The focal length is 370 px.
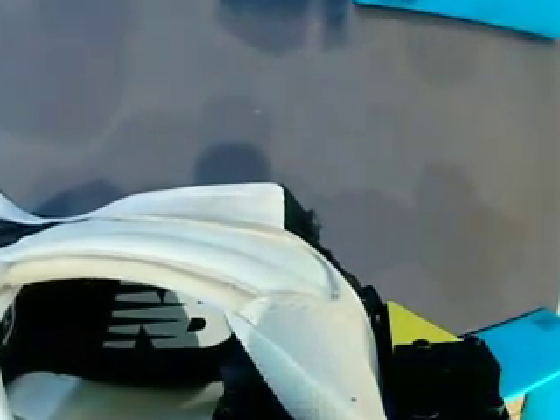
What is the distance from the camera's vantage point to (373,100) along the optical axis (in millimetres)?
356

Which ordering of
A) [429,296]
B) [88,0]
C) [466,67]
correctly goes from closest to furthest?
[88,0]
[466,67]
[429,296]

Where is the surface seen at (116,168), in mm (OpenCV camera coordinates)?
(-165, -36, 341)

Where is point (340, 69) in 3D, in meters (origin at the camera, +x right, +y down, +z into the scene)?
(0.057, -0.141, 0.346)

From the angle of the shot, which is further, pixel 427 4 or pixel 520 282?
pixel 520 282

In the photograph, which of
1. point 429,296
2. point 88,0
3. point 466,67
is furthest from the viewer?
point 429,296

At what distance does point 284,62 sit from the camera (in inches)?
13.36

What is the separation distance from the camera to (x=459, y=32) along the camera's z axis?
35.1cm

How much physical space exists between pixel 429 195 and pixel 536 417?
0.454 m

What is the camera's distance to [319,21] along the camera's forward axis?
0.335m

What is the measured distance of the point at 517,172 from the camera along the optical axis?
39.2 centimetres

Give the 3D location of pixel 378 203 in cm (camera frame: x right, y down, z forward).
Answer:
(10.3, -0.6, 37.7)

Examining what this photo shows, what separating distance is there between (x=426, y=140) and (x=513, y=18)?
184 mm

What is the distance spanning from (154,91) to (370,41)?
22.4cm

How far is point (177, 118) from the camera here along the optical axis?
33.8 centimetres

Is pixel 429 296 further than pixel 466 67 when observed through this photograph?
Yes

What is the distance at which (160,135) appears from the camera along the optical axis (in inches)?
13.38

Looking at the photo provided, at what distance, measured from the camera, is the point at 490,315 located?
42.6 centimetres

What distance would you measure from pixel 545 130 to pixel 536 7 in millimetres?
184

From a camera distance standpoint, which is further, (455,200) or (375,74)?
(455,200)

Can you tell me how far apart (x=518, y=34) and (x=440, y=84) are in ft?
0.497

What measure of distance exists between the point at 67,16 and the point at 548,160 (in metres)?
0.615

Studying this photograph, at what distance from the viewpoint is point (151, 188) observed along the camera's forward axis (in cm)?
34.8
